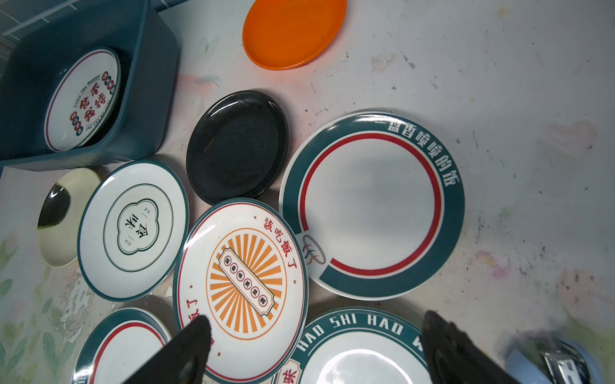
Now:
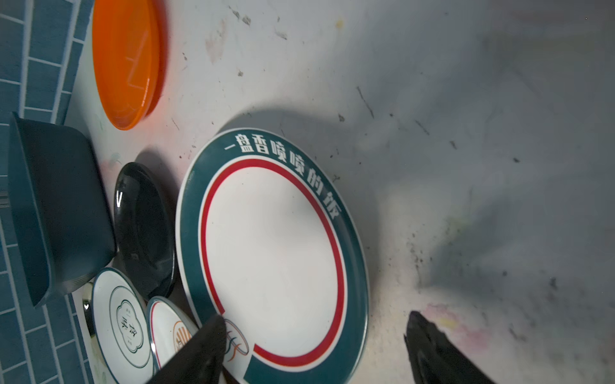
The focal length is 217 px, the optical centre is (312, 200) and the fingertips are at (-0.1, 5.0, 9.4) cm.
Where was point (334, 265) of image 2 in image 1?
[432, 215]
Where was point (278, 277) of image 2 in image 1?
[375, 215]
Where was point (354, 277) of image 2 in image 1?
[449, 226]
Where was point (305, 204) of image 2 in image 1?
[423, 174]
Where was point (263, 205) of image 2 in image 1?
[383, 167]
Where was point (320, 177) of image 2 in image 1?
[451, 161]
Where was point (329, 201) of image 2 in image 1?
[449, 175]
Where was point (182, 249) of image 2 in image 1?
[291, 172]
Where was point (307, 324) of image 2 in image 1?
[388, 250]
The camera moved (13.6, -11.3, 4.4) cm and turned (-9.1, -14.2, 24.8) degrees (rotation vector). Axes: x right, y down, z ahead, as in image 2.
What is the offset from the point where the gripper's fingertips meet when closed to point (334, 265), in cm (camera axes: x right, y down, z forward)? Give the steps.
Same point in image 1: (432, 215)
Lens distortion: small
Without the rotation = (432, 215) rotated by (9.1, 14.2, -24.8) degrees = (503, 104)
Parallax in x = 503 − 334 = 169 px
Pixels from centre = 503 − 312 = 191 px
Depth = (focal length × move right − pixels from centre × move ahead) / parallax = (217 × 13.6 − 191 × 4.4) / 169 = (2951.2 − 840.4) / 169 = 2110.8 / 169 = 12.5 cm
Right of the camera ≈ 1.3 cm
Down from the camera ≈ 3.5 cm
From the fingertips = (right, down, depth) − fingertips = (1.3, 3.5, 12.5) − (-0.1, 5.0, 9.4) = (1.4, -1.5, 3.1) cm
Between the fingers? no
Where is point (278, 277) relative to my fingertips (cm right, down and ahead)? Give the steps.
Same point in image 1: (375, 215)
Lens distortion: small
Without the rotation = (375, 215) rotated by (9.1, 14.2, -24.8) degrees = (432, 137)
Parallax in x = 432 − 278 = 154 px
Pixels from centre = 432 − 312 = 120 px
Depth = (focal length × move right − pixels from centre × move ahead) / parallax = (217 × 13.6 − 120 × 4.4) / 154 = (2951.2 − 528) / 154 = 2423.2 / 154 = 15.7 cm
Right of the camera ≈ -2.5 cm
Down from the camera ≈ 5.2 cm
From the fingertips = (right, down, depth) − fingertips = (-2.5, 5.2, 15.7) − (-0.1, 5.0, 9.4) = (-2.4, 0.2, 6.3) cm
Between the fingers? no
